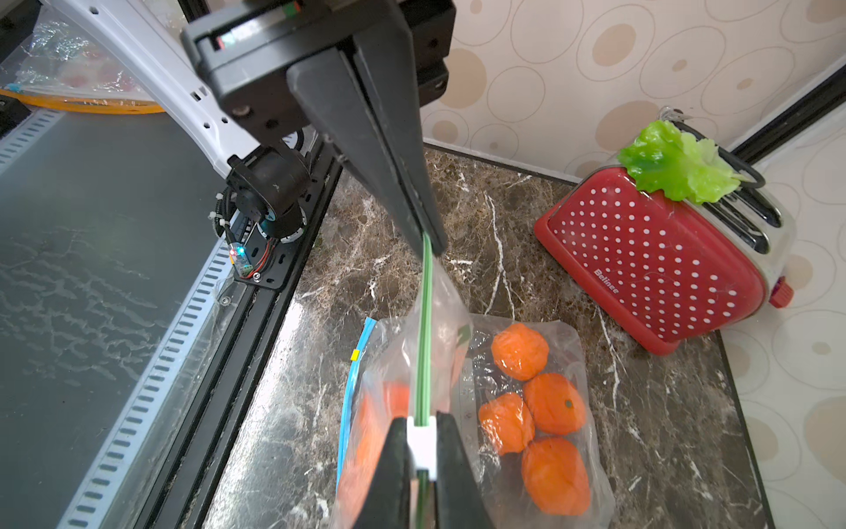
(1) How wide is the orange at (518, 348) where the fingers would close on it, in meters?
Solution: About 0.069 m
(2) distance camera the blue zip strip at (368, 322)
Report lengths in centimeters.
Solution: About 42.7 cm
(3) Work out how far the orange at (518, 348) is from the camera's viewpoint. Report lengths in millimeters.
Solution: About 385 mm
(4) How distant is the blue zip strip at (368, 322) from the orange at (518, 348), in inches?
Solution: About 8.2 in
